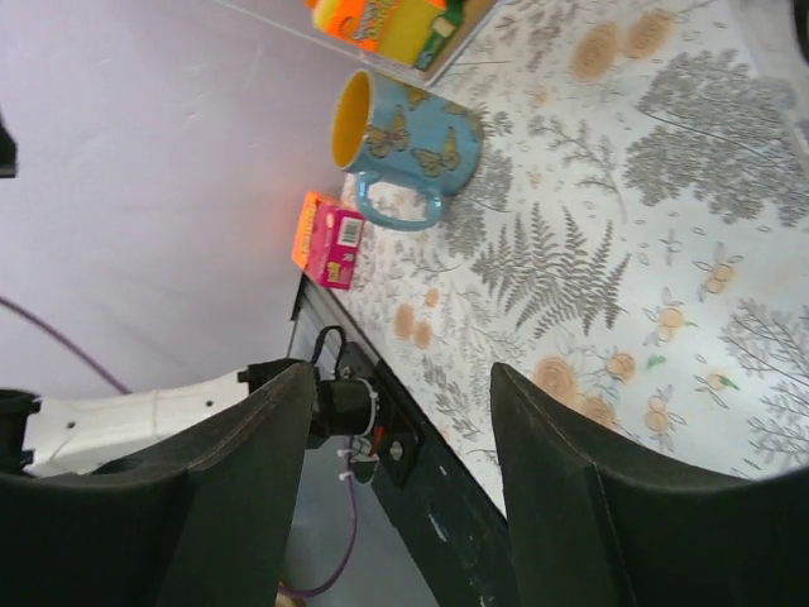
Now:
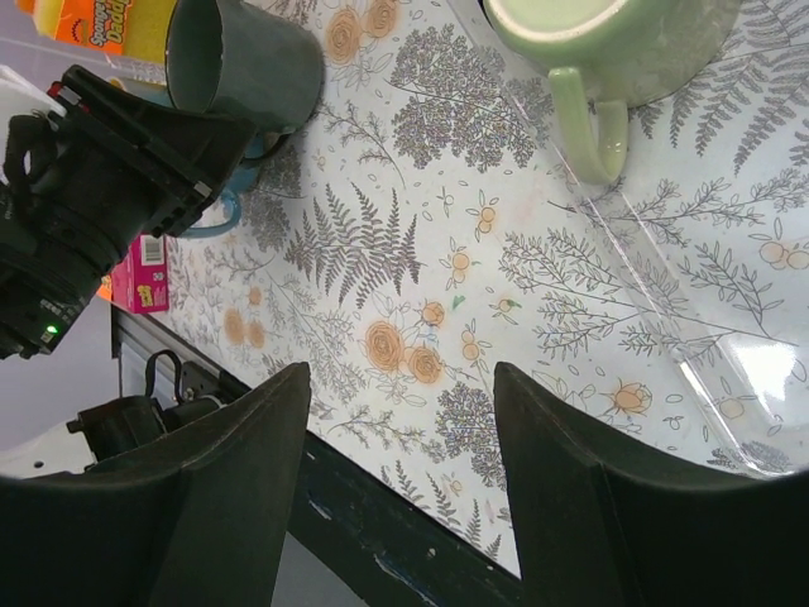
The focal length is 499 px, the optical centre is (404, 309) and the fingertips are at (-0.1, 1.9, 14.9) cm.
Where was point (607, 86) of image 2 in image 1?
out of view
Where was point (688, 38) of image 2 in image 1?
out of view
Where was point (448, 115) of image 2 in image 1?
[700, 152]
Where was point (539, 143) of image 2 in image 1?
out of view
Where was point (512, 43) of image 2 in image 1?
out of view
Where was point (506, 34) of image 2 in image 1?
out of view
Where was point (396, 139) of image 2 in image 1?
[627, 169]
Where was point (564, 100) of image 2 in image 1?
out of view
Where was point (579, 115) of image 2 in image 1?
out of view
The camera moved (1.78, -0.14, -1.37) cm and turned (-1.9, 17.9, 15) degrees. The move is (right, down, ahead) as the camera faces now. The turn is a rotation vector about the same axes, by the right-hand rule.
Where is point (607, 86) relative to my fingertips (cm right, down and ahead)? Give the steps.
Match in image 1: out of view, so can't triangulate
Depth ≈ 21.6 cm
Right of the camera ≈ 8.9 cm
Down from the camera ≈ -9.8 cm
Offset = (right, down, depth) - fingertips = (8.9, -9.8, 21.6) - (-0.1, 1.9, 14.9) = (9.0, -11.7, 6.7) cm
Between the fingers? no
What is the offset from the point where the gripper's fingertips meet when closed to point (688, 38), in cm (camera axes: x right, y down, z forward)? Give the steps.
Match in image 1: out of view, so can't triangulate
Depth ≈ 19.9 cm
Right of the camera ≈ 11.5 cm
Down from the camera ≈ -11.0 cm
Offset = (right, down, depth) - fingertips = (11.5, -11.0, 19.9) - (-0.1, 1.9, 14.9) = (11.6, -12.9, 5.0) cm
Between the fingers? no
